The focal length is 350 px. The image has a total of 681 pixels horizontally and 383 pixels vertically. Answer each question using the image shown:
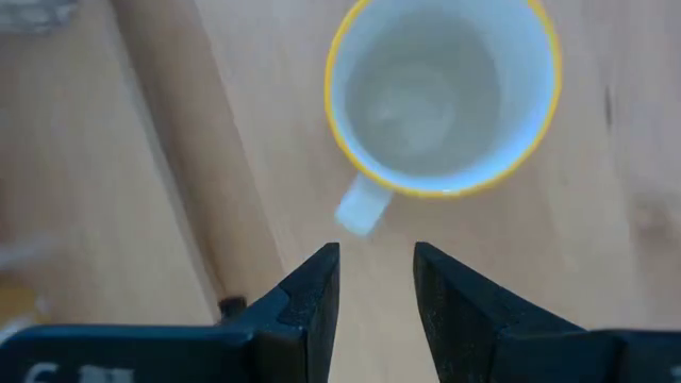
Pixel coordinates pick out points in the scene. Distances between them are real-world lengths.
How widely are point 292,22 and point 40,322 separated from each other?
0.816 feet

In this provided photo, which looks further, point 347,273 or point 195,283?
point 347,273

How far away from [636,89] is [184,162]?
0.995 feet

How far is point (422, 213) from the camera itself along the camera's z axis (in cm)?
23.6

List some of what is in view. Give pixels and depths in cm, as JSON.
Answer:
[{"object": "patterned mug", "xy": [444, 95], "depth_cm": 22.4}]

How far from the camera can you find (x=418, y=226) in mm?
238

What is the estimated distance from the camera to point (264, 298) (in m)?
0.07

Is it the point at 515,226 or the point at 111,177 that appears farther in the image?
the point at 515,226

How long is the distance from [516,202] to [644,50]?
0.12m

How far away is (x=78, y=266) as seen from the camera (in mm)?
212

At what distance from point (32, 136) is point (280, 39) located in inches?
6.34

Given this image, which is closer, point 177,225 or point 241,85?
point 177,225

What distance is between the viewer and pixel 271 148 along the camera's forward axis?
0.24 meters

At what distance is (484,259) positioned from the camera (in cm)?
23.7

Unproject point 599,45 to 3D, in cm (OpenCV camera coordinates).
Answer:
(16.2, -9.4, 21.5)

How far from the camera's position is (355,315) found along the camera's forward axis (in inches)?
9.81

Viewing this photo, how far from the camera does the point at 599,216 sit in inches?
8.99

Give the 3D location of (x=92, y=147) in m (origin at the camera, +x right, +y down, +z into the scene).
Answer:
(-0.149, -0.028, 0.203)
